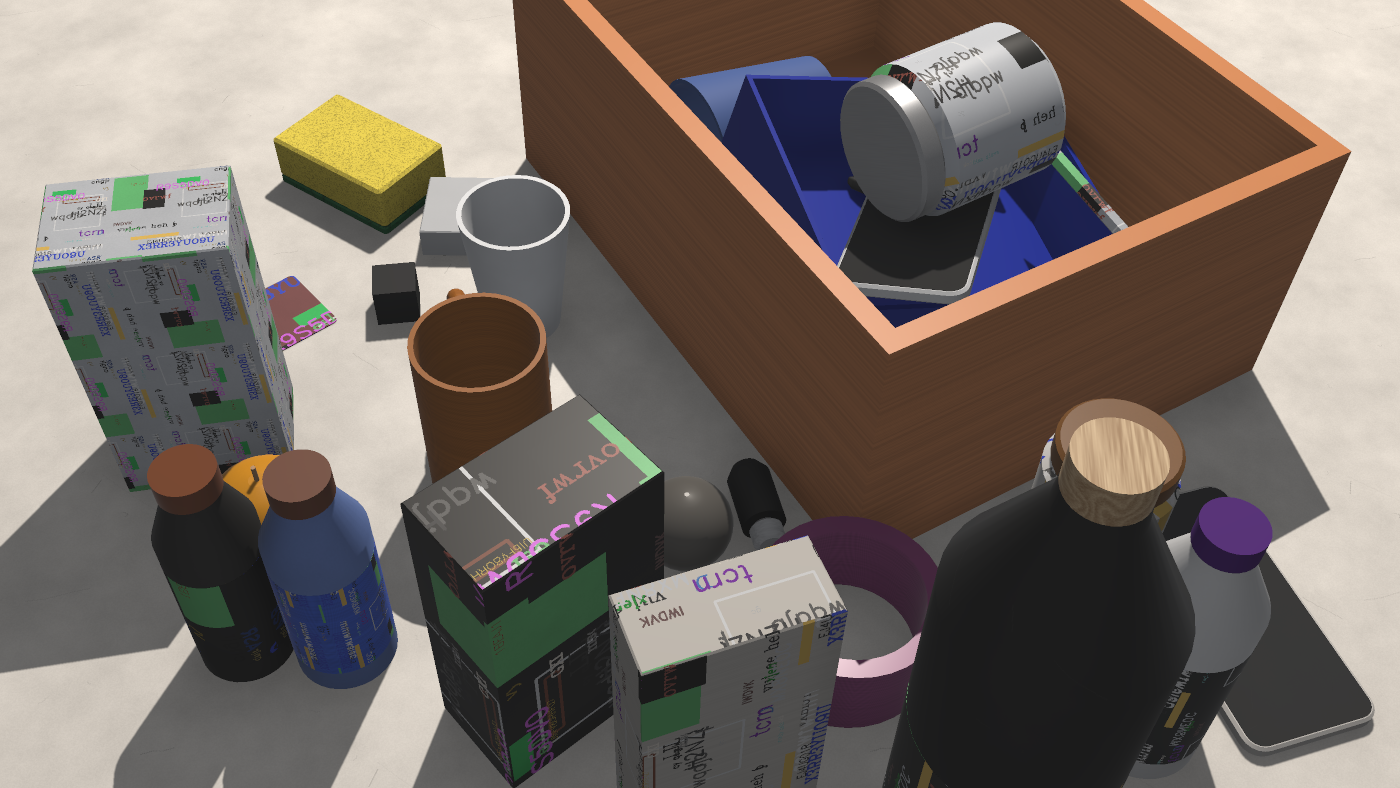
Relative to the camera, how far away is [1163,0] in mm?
1157

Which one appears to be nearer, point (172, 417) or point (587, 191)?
point (172, 417)

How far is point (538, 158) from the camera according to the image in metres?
0.98

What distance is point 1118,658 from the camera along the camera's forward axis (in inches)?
18.00

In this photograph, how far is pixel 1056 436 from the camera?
0.67 meters

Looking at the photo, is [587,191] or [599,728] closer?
[599,728]

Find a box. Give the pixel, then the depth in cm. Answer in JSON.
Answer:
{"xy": [165, 316], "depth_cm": 71.5}

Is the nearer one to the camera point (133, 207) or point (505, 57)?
point (133, 207)

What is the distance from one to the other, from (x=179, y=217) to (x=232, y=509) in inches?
6.02

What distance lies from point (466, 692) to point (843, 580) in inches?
8.49

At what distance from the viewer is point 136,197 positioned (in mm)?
713

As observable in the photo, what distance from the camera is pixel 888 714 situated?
0.72 m

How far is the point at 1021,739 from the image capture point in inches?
18.99

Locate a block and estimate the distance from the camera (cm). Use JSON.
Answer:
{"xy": [396, 293], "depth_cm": 87.9}

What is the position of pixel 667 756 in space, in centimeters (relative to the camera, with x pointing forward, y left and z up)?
(58.2, 1.3, -14.7)

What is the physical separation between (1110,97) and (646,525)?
0.45 metres

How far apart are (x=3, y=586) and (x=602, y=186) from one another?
0.41 meters

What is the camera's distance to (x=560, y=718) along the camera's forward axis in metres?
0.68

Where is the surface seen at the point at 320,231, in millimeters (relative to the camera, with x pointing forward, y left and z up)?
(952, 251, 107)
